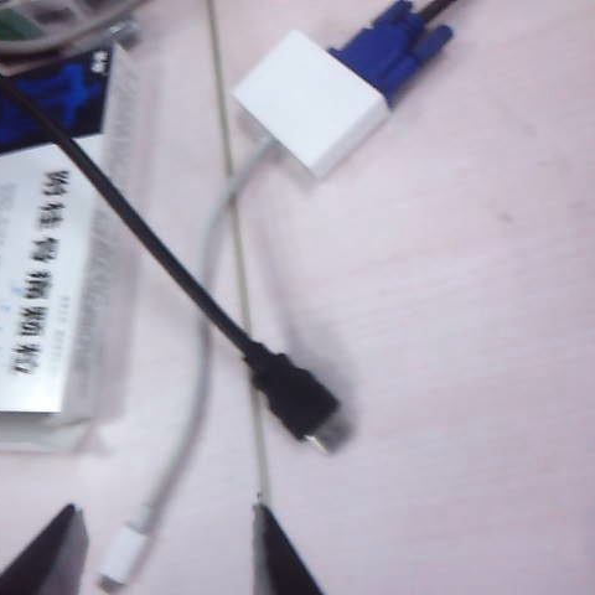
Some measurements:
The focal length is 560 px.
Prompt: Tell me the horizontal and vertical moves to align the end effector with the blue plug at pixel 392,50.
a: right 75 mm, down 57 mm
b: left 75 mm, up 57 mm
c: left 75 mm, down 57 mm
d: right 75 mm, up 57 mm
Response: d

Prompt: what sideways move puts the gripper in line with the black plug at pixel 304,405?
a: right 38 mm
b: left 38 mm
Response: a

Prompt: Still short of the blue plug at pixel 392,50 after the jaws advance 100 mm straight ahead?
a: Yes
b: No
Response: a

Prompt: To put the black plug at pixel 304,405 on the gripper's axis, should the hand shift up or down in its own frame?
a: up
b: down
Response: b

